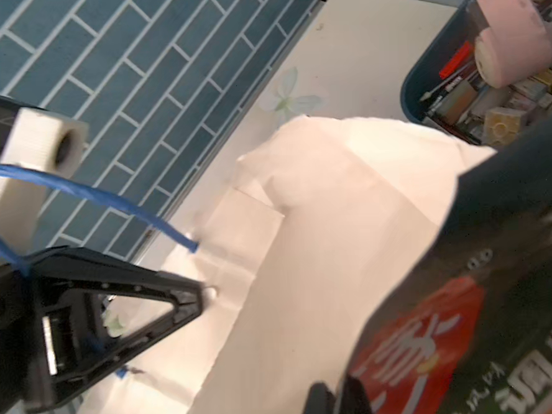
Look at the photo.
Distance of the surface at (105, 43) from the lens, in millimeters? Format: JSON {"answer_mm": 584}
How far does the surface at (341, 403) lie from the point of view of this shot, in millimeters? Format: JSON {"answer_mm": 86}
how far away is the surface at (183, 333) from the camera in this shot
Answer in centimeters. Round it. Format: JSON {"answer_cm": 25}
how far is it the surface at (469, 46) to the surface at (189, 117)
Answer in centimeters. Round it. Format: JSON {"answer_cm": 45}
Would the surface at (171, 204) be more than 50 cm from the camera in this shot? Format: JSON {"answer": true}
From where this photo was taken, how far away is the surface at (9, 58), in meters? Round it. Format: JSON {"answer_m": 0.53}
